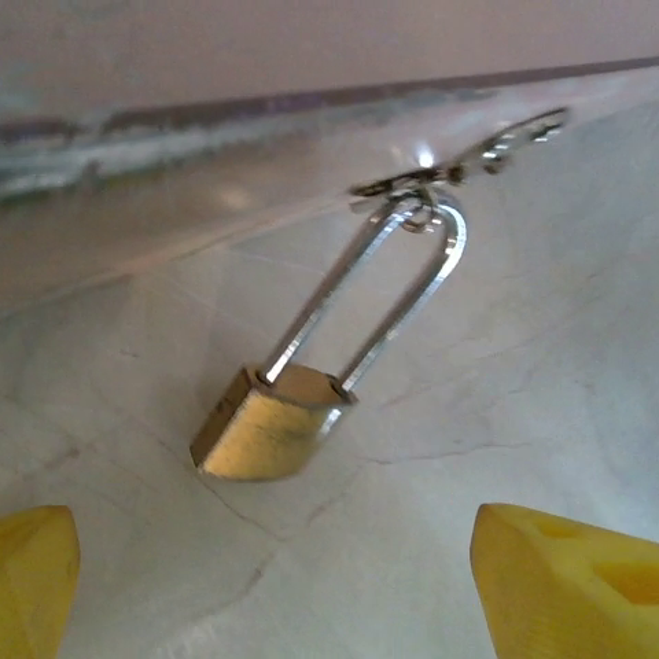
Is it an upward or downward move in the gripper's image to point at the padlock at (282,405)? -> up
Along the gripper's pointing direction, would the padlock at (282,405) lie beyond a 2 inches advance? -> no
